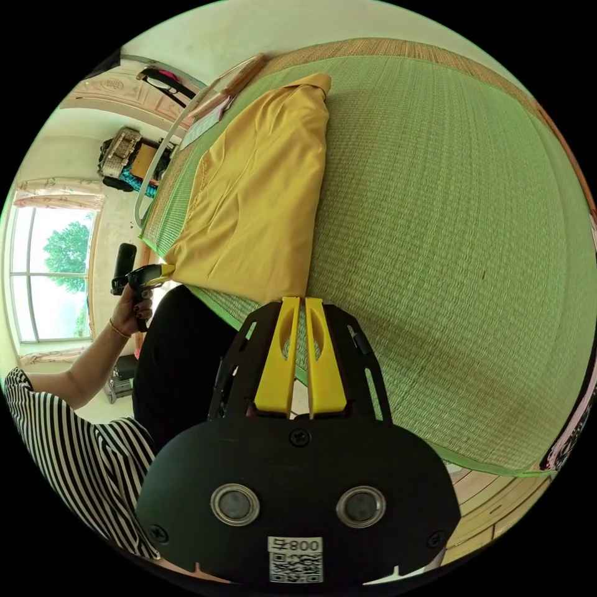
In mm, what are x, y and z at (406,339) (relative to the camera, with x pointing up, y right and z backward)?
(-35, 102, -149)

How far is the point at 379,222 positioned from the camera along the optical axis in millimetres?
163

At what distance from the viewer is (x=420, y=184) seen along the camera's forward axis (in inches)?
5.41

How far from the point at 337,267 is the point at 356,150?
0.545ft

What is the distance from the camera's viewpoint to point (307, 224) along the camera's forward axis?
19.2 cm

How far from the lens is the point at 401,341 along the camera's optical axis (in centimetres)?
15.1

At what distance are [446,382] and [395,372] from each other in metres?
0.056

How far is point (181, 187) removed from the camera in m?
0.433

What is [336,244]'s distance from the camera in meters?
0.186

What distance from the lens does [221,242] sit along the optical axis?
266 millimetres

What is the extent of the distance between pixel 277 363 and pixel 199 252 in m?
0.301

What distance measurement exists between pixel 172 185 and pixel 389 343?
0.860m

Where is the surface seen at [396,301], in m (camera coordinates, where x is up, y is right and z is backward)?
(0.003, 0.093, -0.155)

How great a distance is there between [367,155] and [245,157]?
0.226 meters

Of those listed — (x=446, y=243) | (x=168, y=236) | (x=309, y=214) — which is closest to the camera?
(x=446, y=243)

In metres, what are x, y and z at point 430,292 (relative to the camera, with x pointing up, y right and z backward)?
(0.011, 0.123, -0.139)

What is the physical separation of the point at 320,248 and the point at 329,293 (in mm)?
55

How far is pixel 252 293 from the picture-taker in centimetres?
22.6

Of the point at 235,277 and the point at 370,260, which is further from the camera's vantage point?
the point at 235,277

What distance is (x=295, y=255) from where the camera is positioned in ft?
0.634

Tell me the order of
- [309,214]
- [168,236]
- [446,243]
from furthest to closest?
[168,236], [309,214], [446,243]

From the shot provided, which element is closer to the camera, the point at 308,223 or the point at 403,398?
the point at 403,398
